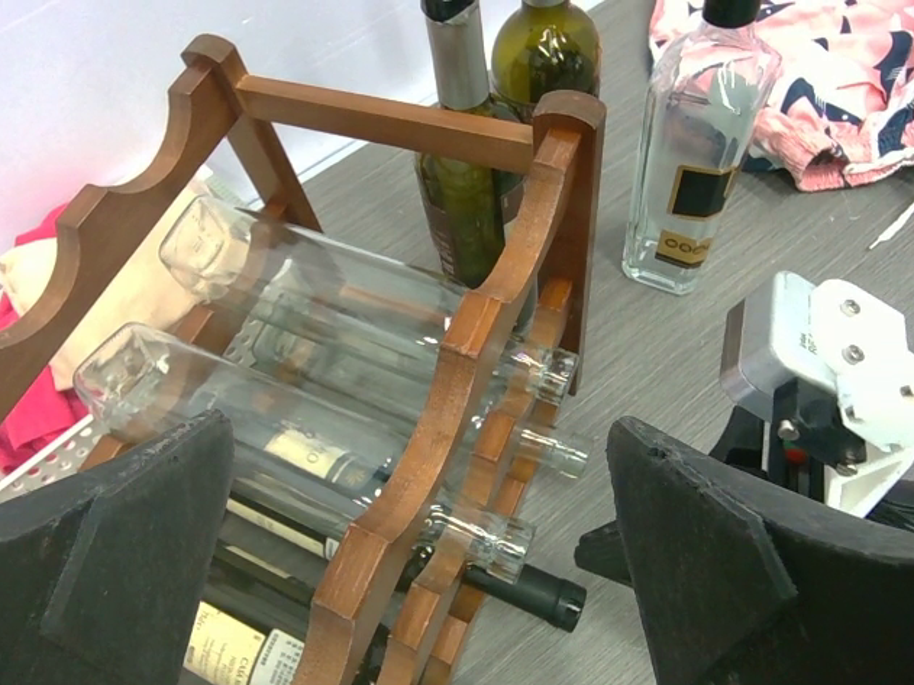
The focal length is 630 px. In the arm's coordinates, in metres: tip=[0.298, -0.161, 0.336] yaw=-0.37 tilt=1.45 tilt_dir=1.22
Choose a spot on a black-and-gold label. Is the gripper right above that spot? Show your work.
Black-and-gold label: pixel (703, 184)
Spot straight below the gripper: (507, 634)
Offset right in the image ≈ 0.156 m
Offset up in the image ≈ 0.248 m
Image right, in the arm's axes = (cos(yaw), sin(yaw)) = (cos(-0.37), sin(-0.37)) = (0.932, -0.362)
Image up, in the arm's axes = (-sin(yaw), cos(yaw)) = (0.362, 0.932)
Move = offset right × image right + offset up × image up = 0.156 × (0.932, -0.362) + 0.248 × (0.362, 0.932) = (0.235, 0.175) m
New position = tip + move = (0.298, -0.161) + (0.235, 0.175) = (0.533, 0.014) m
Length of the move = √(0.235² + 0.175²) = 0.293 m
Lined up (within 0.02 m)? 0.293 ≥ 0.02, so no
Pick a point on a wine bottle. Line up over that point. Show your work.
Wine bottle: pixel (328, 477)
Spot straight below the gripper: (507, 634)
Offset right in the image ≈ -0.075 m
Offset up in the image ≈ 0.051 m
Image right, in the arm's axes = (cos(yaw), sin(yaw)) = (cos(-0.37), sin(-0.37)) = (0.932, -0.362)
Image up, in the arm's axes = (-sin(yaw), cos(yaw)) = (0.362, 0.932)
Move = offset right × image right + offset up × image up = -0.075 × (0.932, -0.362) + 0.051 × (0.362, 0.932) = (-0.051, 0.075) m
New position = tip + move = (0.298, -0.161) + (-0.051, 0.075) = (0.247, -0.086) m
Length of the move = √((-0.051)² + 0.075²) = 0.091 m
Lined up to begin with (within 0.02 m)? 0.091 ≥ 0.02, so no
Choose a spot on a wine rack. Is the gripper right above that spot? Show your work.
Wine rack: pixel (231, 104)
Spot straight below the gripper: (507, 634)
Offset right in the image ≈ -0.122 m
Offset up in the image ≈ 0.246 m
Image right, in the arm's axes = (cos(yaw), sin(yaw)) = (cos(-0.37), sin(-0.37)) = (0.932, -0.362)
Image up, in the arm's axes = (-sin(yaw), cos(yaw)) = (0.362, 0.932)
Move = offset right × image right + offset up × image up = -0.122 × (0.932, -0.362) + 0.246 × (0.362, 0.932) = (-0.025, 0.273) m
New position = tip + move = (0.298, -0.161) + (-0.025, 0.273) = (0.273, 0.112) m
Length of the move = √((-0.025)² + 0.273²) = 0.274 m
Lined up (within 0.02 m)? 0.274 ≥ 0.02, so no
